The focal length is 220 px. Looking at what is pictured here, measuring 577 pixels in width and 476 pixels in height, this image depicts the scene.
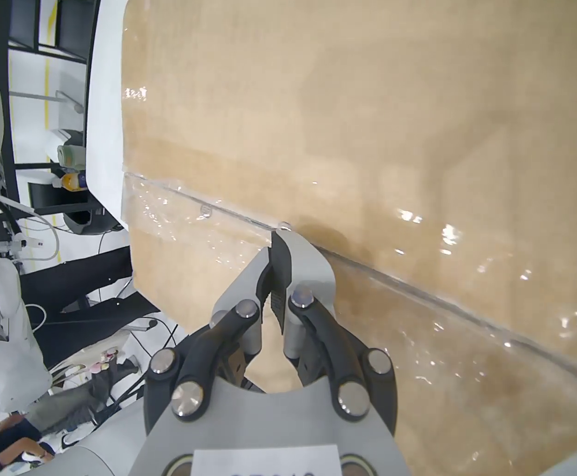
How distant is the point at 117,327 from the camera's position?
2.628 feet

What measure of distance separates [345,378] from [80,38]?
1.868 meters

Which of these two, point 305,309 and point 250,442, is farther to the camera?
point 305,309

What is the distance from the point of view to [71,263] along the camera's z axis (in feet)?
2.408

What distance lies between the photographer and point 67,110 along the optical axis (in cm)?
141.7

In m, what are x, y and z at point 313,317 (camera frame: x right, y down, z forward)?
(0.008, 0.027, 0.073)

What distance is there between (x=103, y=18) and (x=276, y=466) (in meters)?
0.649

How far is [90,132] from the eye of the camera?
0.458 metres

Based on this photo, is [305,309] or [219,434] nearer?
[219,434]

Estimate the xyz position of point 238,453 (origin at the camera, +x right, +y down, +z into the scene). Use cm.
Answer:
(-1.1, 4.8, 4.7)

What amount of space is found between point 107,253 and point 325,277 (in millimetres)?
1064

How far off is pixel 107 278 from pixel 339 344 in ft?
3.429

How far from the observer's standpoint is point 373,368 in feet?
0.224

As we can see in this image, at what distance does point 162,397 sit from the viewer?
60 mm

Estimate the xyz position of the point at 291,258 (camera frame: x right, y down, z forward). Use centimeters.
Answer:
(0.1, 0.9, 9.2)

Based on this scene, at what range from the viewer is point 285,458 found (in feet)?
0.157

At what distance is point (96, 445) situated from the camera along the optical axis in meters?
0.366

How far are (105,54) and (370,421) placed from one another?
0.625 m

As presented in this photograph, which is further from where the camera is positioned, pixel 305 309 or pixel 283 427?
pixel 305 309

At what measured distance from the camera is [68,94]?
1.414 meters
